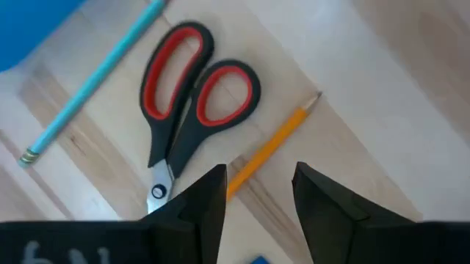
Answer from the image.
If I tell someone standing where the camera is to look left of the orange pencil seen at <272, 144> to find the red-handled scissors seen at <191, 95>, is that correct advice?
Yes
As the camera sees it, are both 'the gripper isn't left of the red-handled scissors seen at <191, 95>' and 'the red-handled scissors seen at <191, 95> isn't right of the gripper' true?
Yes
